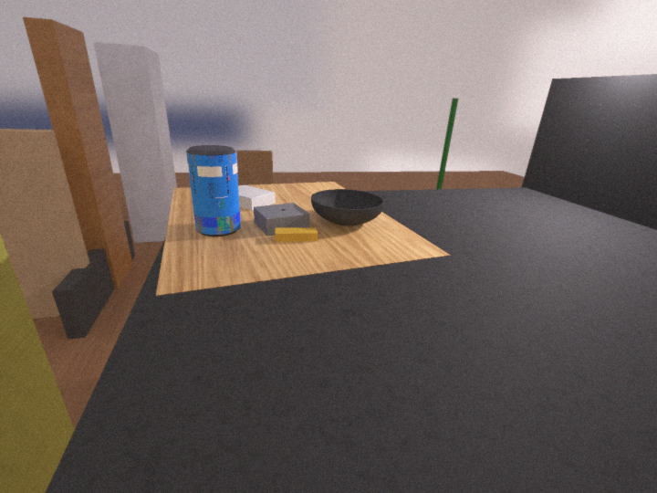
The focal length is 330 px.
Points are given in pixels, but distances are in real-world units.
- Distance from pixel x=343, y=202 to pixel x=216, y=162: 0.249 meters
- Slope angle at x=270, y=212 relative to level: 0°
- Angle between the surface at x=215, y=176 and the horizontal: 90°
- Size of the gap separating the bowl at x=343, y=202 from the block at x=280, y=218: 0.017 meters
